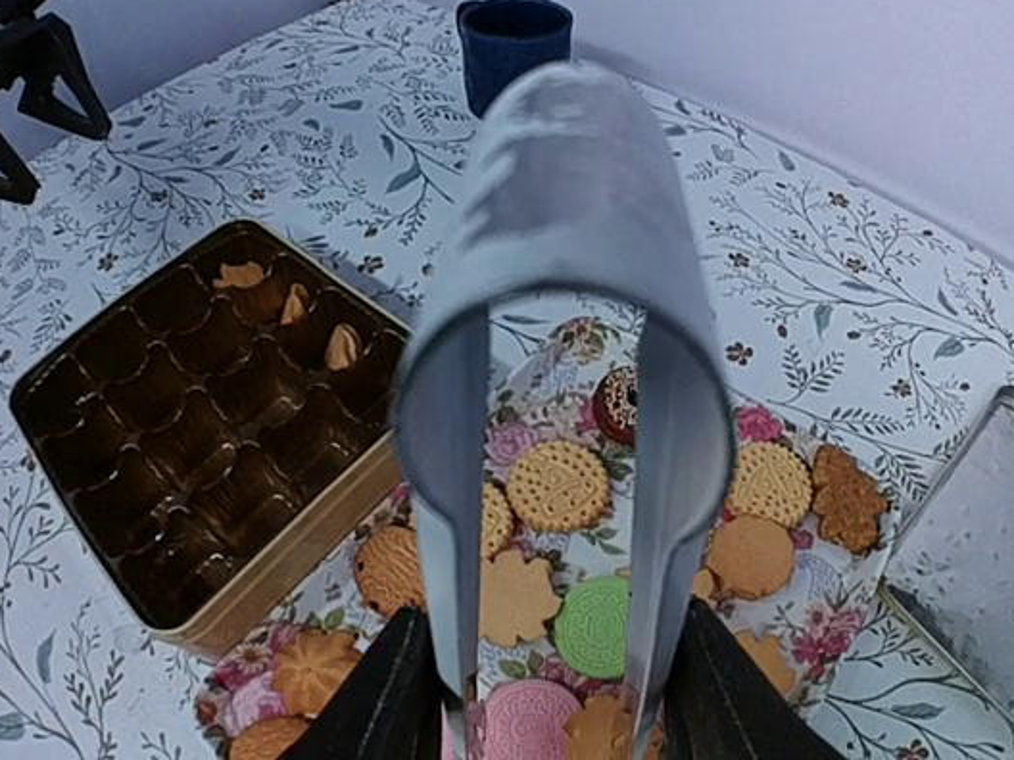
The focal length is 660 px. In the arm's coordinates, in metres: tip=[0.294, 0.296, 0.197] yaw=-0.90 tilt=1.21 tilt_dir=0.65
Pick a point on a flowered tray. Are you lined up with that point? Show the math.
Flowered tray: at (542, 403)
Spot straight below the gripper: (537, 736)
Error right in the image ≈ 0.004 m
Error up in the image ≈ 0.171 m
Image right, in the arm's axes = (cos(yaw), sin(yaw)) = (cos(-0.90), sin(-0.90)) = (0.622, -0.783)
Image up, in the arm's axes = (-sin(yaw), cos(yaw)) = (0.783, 0.622)
Move = error right × image right + error up × image up = 0.004 × (0.622, -0.783) + 0.171 × (0.783, 0.622) = (0.136, 0.103) m
Target = tip + move = (0.294, 0.296) + (0.136, 0.103) = (0.430, 0.399) m
Length of the move = √(0.136² + 0.103²) = 0.171 m
Lined up (within 0.02 m)? 0.171 ≥ 0.02, so no
